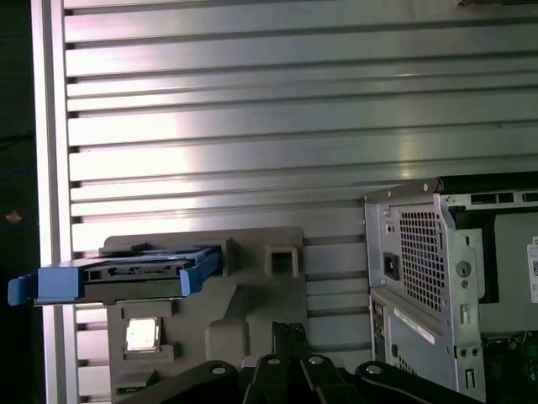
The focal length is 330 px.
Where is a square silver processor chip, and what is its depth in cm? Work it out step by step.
Position in the image: (143, 330)
Opposite edges: (126, 334), (159, 334)
Apparent size = 159 - 126 = 33 px
Actual size ≈ 3.5 cm
Distance from the camera = focal length × actual size / apparent size = 330 × 3.5 / 33 = 35.0 cm
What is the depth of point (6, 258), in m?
1.180
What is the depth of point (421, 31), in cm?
37.4
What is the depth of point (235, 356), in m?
0.220
